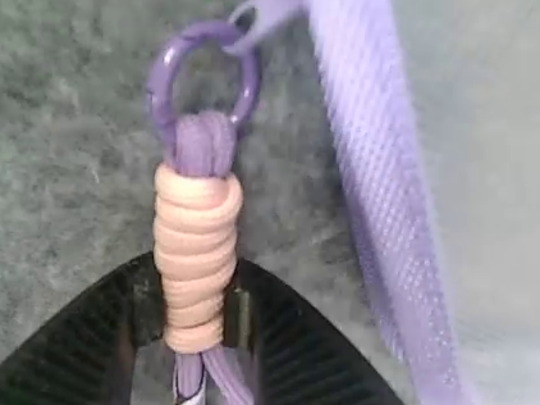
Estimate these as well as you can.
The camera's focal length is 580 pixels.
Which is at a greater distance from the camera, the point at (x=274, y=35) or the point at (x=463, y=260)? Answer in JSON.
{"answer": "point at (x=463, y=260)"}

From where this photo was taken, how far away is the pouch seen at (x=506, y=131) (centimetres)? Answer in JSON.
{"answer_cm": 12.0}

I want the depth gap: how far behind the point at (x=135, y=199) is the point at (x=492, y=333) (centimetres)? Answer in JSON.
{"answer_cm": 2.4}

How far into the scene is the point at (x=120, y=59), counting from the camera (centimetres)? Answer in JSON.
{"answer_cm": 11.1}

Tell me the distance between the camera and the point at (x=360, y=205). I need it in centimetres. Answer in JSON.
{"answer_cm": 12.4}

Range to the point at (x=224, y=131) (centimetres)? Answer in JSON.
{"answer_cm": 11.1}

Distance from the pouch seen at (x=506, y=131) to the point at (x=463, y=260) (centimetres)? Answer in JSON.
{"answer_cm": 3.3}

